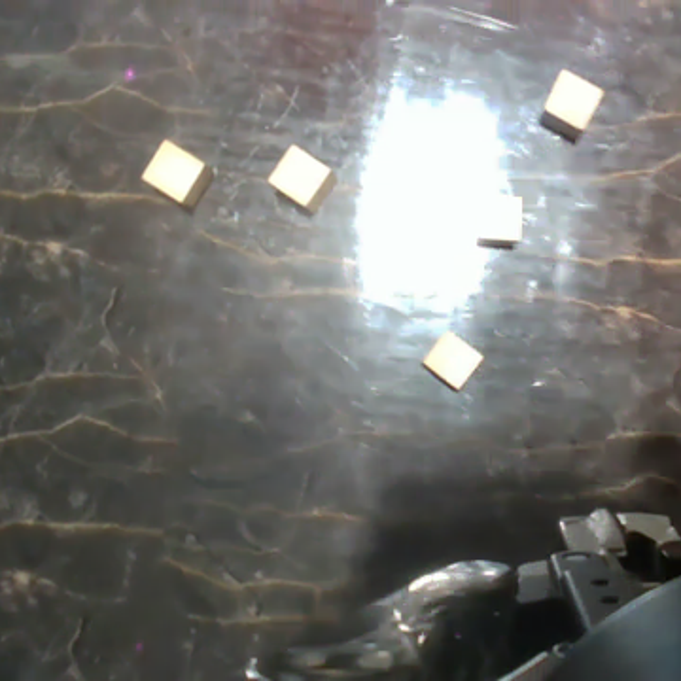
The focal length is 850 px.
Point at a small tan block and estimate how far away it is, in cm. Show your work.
Position in the image: (451, 360)
Opposite edges: (433, 346), (471, 374)
Apparent size = √((471 − 433)² + (374 − 346)²) = 47 px
Actual size ≈ 2.1 cm
Distance = focal length × actual size ÷ apparent size = 850 × 2.1 ÷ 47 = 38.0 cm
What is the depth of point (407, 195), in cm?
39.0
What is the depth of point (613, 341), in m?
0.395
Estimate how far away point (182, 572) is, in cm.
38.6
